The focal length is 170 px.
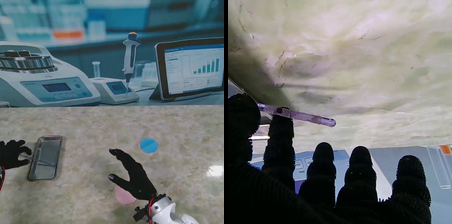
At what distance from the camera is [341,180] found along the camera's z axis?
0.491m

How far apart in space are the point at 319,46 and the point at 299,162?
1.546ft

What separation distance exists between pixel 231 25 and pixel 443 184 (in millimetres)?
583

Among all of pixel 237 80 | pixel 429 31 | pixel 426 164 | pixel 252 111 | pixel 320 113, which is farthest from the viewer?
pixel 426 164

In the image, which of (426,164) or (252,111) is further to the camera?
(426,164)

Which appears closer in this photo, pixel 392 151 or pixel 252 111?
pixel 252 111

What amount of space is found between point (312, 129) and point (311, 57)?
0.519ft

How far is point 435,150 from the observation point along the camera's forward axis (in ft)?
1.782

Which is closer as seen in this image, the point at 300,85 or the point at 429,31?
the point at 429,31

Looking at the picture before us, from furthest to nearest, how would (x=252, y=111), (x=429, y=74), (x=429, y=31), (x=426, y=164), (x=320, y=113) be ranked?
1. (x=426, y=164)
2. (x=320, y=113)
3. (x=429, y=74)
4. (x=429, y=31)
5. (x=252, y=111)

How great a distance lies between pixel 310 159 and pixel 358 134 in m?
0.284

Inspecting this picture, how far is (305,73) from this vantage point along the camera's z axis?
0.137 meters

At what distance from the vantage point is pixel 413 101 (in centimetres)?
19.6

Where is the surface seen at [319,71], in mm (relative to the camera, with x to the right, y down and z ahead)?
(-17, -32, 137)

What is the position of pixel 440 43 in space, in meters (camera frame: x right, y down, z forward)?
(0.066, -0.045, 0.123)

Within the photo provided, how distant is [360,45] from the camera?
0.116 metres

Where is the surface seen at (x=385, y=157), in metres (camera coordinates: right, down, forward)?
(0.130, 0.132, 0.525)

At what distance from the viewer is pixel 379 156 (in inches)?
20.69

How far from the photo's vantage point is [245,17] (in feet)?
0.283

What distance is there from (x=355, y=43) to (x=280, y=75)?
0.065 meters

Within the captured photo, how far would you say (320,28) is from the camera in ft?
0.328

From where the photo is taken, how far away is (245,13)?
8.4 cm

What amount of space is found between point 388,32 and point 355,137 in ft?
0.719
